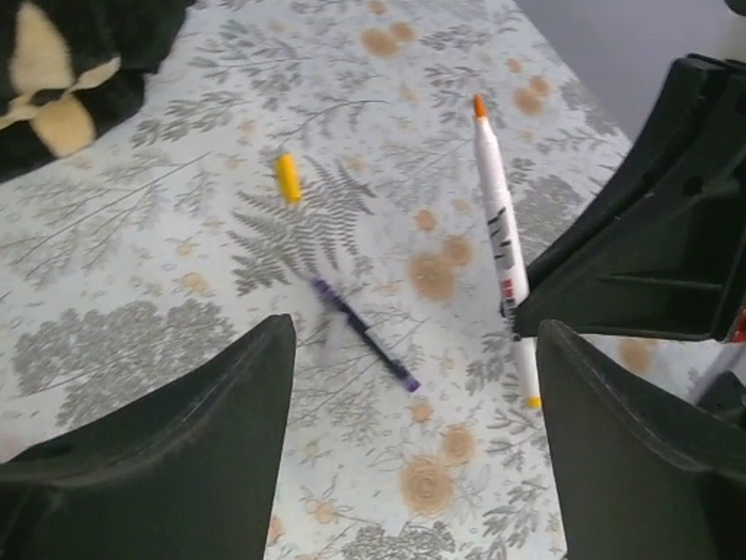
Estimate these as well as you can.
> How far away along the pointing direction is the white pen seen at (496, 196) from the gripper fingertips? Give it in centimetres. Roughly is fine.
8
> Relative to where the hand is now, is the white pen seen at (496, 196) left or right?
right
